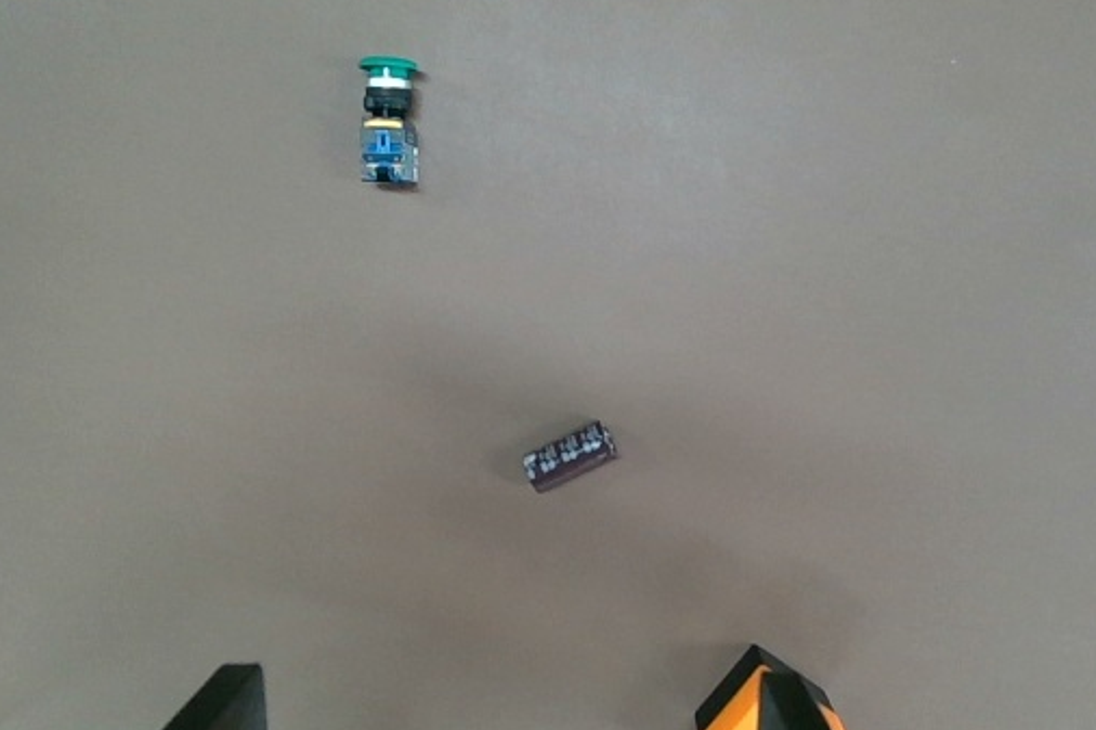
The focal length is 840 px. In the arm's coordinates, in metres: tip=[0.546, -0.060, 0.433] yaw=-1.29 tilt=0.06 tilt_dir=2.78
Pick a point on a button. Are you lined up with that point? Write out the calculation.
Button: at (386, 124)
Going straight down, the gripper lands at: (576, 369)
Gap right in the picture ≈ -0.117 m
Gap up in the picture ≈ 0.165 m
Picture right, in the arm's axes = (cos(yaw), sin(yaw)) = (cos(-1.29), sin(-1.29)) = (0.277, -0.961)
Picture up, in the arm's axes = (-sin(yaw), cos(yaw)) = (0.961, 0.277)
Move = gap right × picture right + gap up × picture up = -0.117 × (0.277, -0.961) + 0.165 × (0.961, 0.277) = (0.126, 0.158) m
Goal = tip + move = (0.546, -0.060) + (0.126, 0.158) = (0.672, 0.098) m
Length of the move = √(0.126² + 0.158²) = 0.202 m
Lined up (within 0.02 m)? 0.202 ≥ 0.02, so no
